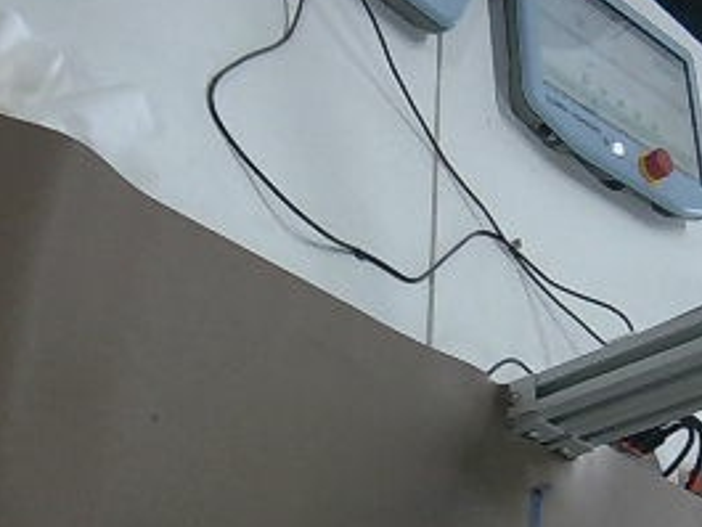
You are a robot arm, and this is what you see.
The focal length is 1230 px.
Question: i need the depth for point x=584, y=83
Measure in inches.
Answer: approximately 40.3 inches

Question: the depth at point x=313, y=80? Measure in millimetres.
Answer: approximately 823 millimetres

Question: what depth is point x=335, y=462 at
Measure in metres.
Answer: approximately 0.559 metres

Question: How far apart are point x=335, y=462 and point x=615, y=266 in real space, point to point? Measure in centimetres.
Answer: approximately 50.7 centimetres

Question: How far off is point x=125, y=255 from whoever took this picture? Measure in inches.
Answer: approximately 20.1 inches

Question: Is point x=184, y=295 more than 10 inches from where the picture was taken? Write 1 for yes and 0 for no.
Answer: 1

